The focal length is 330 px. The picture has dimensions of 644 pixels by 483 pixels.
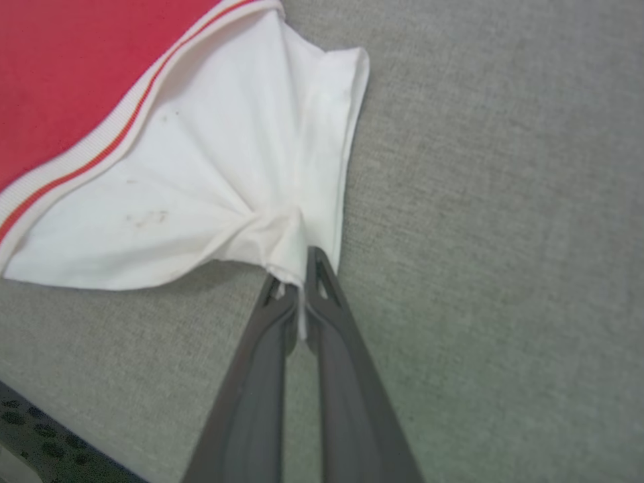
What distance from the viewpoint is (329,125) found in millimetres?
135

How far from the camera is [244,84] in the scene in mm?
141

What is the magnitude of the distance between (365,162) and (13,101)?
0.177 m

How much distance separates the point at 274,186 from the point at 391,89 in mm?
69

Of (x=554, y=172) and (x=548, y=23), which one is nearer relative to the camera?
(x=554, y=172)

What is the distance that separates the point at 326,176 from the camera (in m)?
0.131

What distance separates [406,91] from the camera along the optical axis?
147mm

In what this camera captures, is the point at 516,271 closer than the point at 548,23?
Yes

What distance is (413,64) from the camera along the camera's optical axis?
150 mm

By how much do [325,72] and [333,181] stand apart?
5.0 cm

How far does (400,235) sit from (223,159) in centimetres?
8.1

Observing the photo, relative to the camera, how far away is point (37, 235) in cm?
13.7

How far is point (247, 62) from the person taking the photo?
142 mm

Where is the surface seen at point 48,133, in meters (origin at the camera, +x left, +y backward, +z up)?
(0.132, -0.144, 0.052)

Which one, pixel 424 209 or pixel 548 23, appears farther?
pixel 548 23

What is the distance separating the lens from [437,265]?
0.429 feet

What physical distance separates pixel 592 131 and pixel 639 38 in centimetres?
7.8

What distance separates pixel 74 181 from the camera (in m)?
0.140

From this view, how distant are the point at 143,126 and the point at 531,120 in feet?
0.571

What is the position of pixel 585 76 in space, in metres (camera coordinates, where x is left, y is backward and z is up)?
(-0.126, -0.158, 0.079)

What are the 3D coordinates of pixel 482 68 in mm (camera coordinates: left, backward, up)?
(-74, -153, 80)
